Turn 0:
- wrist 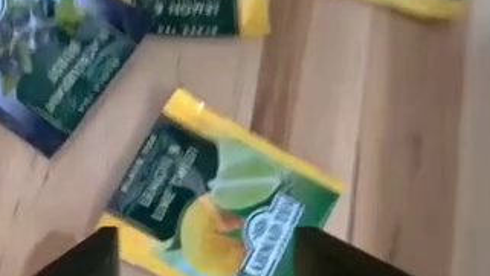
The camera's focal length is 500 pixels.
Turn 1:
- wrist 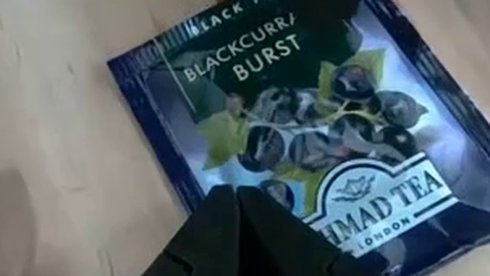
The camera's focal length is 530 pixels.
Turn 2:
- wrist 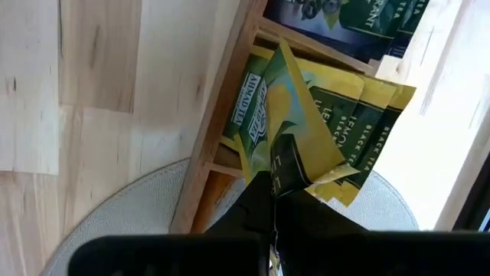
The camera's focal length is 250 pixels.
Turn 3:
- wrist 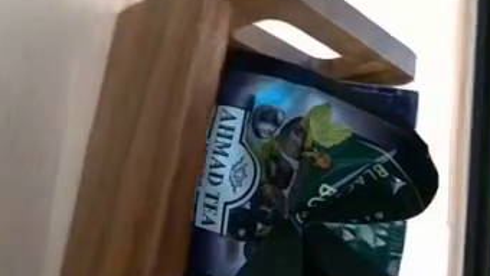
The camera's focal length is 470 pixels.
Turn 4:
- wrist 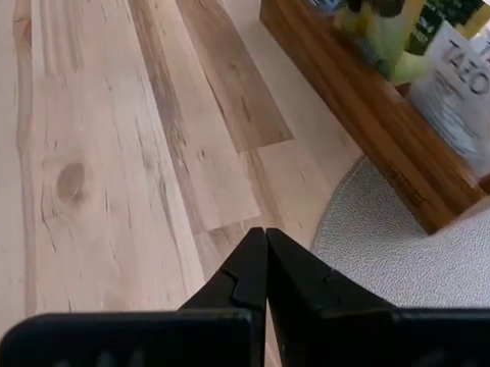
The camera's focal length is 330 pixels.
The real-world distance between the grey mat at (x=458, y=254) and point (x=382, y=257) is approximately 4.6 centimetres.
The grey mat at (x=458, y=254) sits 19.7 centimetres from the camera.
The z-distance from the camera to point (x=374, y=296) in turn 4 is 6.4 centimetres.
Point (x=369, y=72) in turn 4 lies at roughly 21.5 centimetres from the camera.
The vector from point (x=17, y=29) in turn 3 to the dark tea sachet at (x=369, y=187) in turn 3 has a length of 10.1 centimetres.
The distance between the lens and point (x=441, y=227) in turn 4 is 19.3 centimetres.
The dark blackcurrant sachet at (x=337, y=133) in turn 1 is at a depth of 11.3 centimetres.
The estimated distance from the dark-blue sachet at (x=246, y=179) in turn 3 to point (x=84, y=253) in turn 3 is 4.8 centimetres.
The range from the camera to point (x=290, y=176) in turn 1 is 11.0 centimetres.
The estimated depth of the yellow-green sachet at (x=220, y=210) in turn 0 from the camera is 18.6 centimetres.
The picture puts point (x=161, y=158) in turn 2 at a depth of 17.6 centimetres.
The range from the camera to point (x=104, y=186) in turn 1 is 11.2 centimetres.
